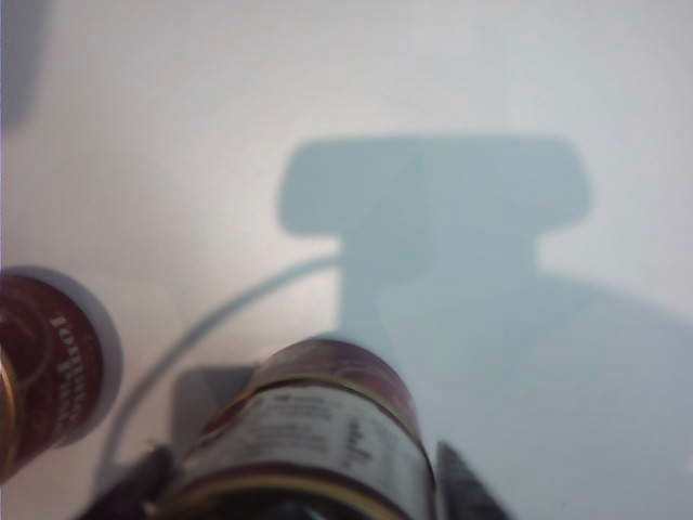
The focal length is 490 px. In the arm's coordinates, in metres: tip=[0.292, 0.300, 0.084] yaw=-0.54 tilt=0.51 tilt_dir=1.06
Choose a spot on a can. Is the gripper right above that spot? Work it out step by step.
Can: at (318, 438)
Where the gripper would land: (306, 450)
Offset right in the picture ≈ 0.004 m
Offset up in the picture ≈ 0.009 m
Picture right, in the arm's axes = (cos(yaw), sin(yaw)) = (cos(-0.54), sin(-0.54)) = (0.858, -0.514)
Picture up, in the arm's axes = (-sin(yaw), cos(yaw)) = (0.514, 0.858)
Move = offset right · picture right + offset up · picture up = 0.004 · (0.858, -0.514) + 0.009 · (0.514, 0.858) = (0.008, 0.006) m
New position = tip + move = (0.292, 0.300) + (0.008, 0.006) = (0.300, 0.306) m
Length of the move = √(0.008² + 0.006²) = 0.010 m
Lined up (within 0.02 m)? 0.010 < 0.02, so yes
